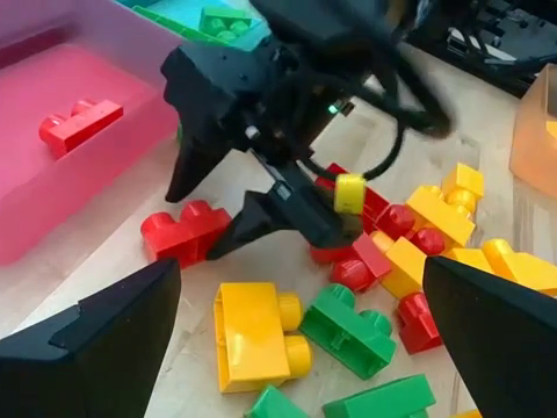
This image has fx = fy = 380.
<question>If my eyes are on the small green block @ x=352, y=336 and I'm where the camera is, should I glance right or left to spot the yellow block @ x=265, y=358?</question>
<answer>left</answer>
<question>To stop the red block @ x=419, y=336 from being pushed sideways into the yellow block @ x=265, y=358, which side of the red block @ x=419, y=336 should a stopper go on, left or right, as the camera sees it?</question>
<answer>left</answer>
